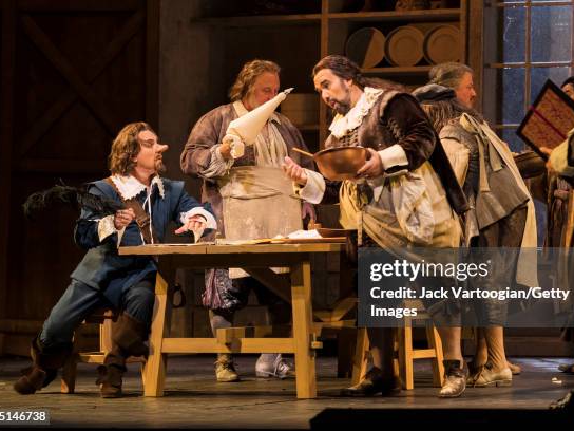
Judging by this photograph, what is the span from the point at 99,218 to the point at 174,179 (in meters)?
5.09

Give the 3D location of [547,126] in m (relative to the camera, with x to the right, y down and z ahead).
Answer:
(0.92, -0.32, 9.45)

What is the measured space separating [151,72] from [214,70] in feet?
3.82

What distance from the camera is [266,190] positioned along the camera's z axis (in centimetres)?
1278

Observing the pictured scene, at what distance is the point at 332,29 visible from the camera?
54.0ft

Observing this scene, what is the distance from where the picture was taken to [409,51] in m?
16.3

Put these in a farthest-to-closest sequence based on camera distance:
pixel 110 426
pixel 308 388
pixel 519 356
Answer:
pixel 519 356 > pixel 308 388 > pixel 110 426

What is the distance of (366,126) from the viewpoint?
10.6 m

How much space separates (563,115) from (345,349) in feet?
12.2

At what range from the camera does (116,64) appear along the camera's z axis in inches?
641

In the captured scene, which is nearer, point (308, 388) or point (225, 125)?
point (308, 388)

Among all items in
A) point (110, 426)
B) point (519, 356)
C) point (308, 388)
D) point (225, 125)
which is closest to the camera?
point (110, 426)

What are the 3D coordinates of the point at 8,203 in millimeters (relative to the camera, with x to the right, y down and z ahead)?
(-1696, -74, 16321)

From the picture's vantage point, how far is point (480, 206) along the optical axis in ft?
38.8

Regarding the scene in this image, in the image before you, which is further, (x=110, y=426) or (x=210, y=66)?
(x=210, y=66)

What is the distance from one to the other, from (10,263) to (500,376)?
5.47m

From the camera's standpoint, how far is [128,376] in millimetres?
12926

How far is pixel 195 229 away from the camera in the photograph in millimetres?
11244

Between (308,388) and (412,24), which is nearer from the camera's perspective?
(308,388)

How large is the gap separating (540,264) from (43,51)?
11.5ft

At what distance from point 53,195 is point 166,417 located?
250cm

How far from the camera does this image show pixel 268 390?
449 inches

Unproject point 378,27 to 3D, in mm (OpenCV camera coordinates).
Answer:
(580, -1191, 16997)
